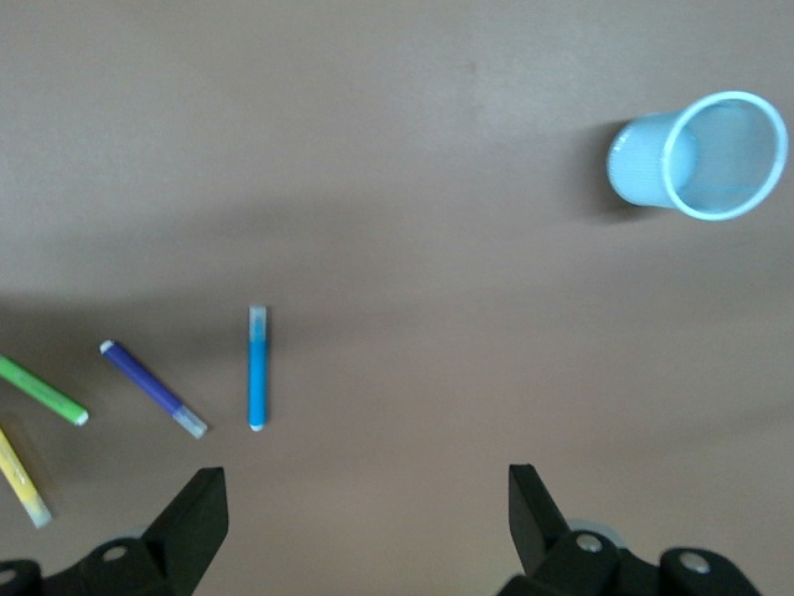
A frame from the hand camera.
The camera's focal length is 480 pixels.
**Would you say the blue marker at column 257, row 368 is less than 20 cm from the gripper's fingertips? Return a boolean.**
False

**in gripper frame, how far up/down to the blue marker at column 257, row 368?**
4.4 cm down

